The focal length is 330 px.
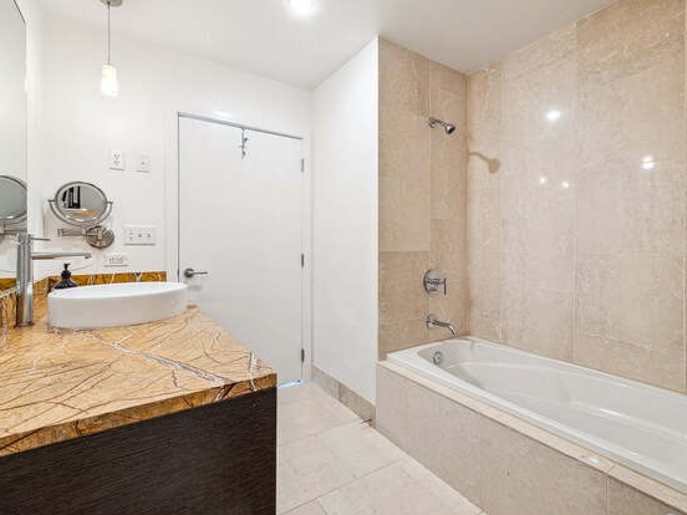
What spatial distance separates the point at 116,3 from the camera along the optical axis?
1.73m

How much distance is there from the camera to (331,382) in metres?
2.45

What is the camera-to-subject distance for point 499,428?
4.28ft

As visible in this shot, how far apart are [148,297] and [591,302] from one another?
2123 millimetres

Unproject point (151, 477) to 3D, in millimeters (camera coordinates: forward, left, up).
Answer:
(642, 356, -409)

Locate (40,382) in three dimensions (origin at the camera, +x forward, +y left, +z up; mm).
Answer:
(729, 631, -261)

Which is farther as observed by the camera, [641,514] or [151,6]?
[151,6]

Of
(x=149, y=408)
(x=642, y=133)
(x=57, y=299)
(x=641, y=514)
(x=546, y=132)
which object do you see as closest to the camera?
(x=149, y=408)

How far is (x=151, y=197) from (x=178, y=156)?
32 centimetres

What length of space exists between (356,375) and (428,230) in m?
1.08

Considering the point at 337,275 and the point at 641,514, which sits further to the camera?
the point at 337,275

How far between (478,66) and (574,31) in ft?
1.99

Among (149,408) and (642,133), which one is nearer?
(149,408)

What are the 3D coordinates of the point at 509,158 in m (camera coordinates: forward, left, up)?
(2.08, -1.10, 0.65)

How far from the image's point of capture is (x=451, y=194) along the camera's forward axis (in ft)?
7.46

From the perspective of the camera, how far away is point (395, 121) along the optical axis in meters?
1.98

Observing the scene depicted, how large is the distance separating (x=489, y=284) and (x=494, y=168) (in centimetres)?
80

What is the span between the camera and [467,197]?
7.72ft

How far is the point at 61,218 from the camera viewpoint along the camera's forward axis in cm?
186

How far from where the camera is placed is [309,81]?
252cm

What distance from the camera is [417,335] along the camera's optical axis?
83.6 inches

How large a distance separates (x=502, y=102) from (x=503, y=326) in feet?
4.97

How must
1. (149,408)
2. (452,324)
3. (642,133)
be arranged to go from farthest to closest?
(452,324)
(642,133)
(149,408)
